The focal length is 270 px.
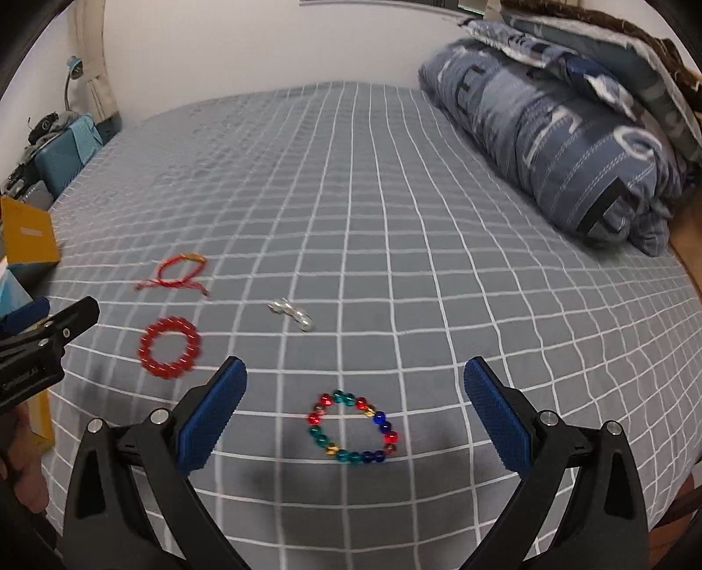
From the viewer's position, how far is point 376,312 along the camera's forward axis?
0.250 meters

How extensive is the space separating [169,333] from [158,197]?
366 millimetres

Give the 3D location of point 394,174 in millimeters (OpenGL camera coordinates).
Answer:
(65, 200, -457)

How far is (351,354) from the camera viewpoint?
0.221 m

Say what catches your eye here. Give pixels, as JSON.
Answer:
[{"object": "multicolour bead bracelet", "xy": [353, 428]}]

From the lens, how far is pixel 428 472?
0.519ft

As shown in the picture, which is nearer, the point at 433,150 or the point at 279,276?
the point at 279,276

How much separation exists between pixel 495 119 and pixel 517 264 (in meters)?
0.356

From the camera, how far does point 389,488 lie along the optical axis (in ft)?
0.497

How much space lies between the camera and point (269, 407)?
7.38 inches

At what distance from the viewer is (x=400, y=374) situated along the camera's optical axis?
0.210 metres

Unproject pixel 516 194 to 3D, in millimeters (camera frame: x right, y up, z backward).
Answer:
(315, 181, -451)

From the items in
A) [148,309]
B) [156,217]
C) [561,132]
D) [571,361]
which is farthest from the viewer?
[156,217]

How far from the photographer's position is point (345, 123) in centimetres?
64.1

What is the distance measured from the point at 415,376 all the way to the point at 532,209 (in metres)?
0.408

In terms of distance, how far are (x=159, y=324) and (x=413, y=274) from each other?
0.904 feet

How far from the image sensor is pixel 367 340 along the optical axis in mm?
230

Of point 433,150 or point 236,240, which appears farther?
point 433,150
